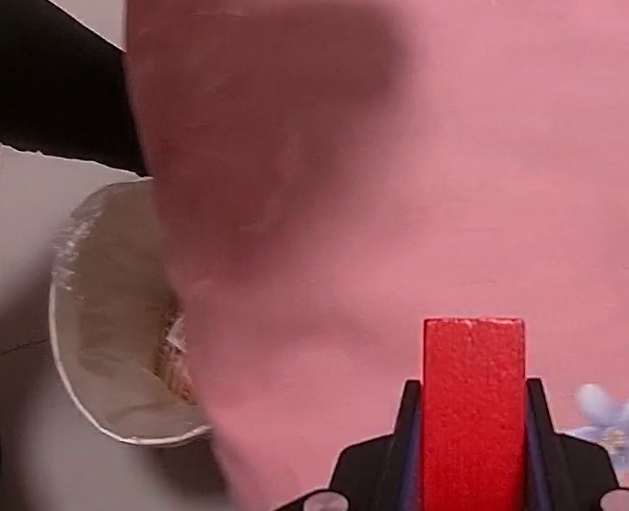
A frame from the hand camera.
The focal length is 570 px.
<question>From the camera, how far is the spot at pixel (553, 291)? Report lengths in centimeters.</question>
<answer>approximately 21.7 cm</answer>
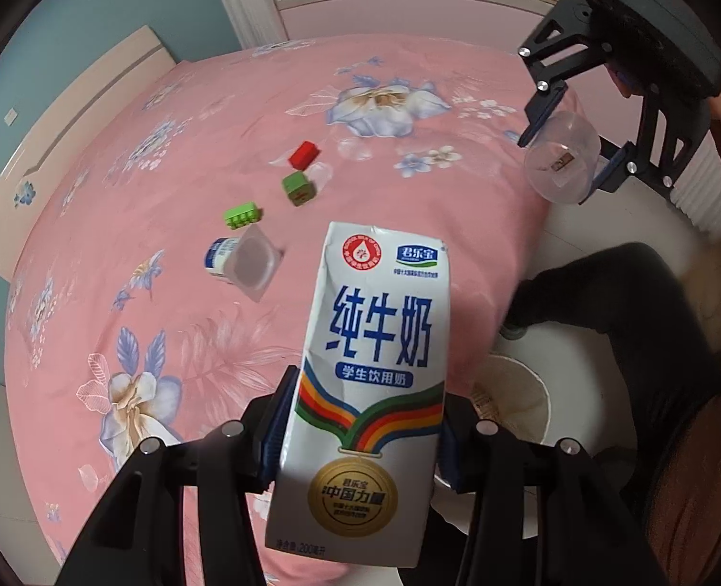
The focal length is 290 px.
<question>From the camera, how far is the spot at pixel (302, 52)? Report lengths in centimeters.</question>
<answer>approximately 64.9 cm</answer>
